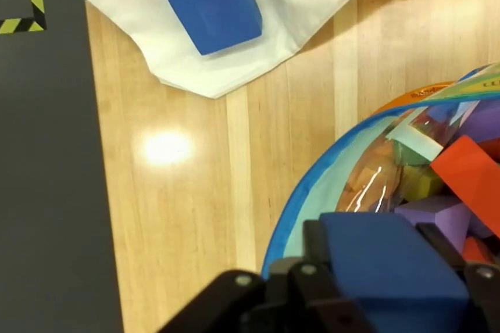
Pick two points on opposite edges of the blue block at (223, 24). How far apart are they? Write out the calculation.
Physical size: about 8.4 cm
Endpoints: (182, 24), (261, 24)
Apparent size = 261 - 182 = 79 px
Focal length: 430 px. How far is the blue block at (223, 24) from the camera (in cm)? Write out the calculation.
Depth = focal length * physical size / apparent size = 430 * 8.4 / 79 = 45.7 cm
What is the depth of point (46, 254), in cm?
193.7
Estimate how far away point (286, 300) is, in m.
0.118
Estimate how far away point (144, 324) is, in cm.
61.5
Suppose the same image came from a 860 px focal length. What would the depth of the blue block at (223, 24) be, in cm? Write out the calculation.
Depth = focal length * physical size / apparent size = 860 * 8.4 / 79 = 91.4 cm
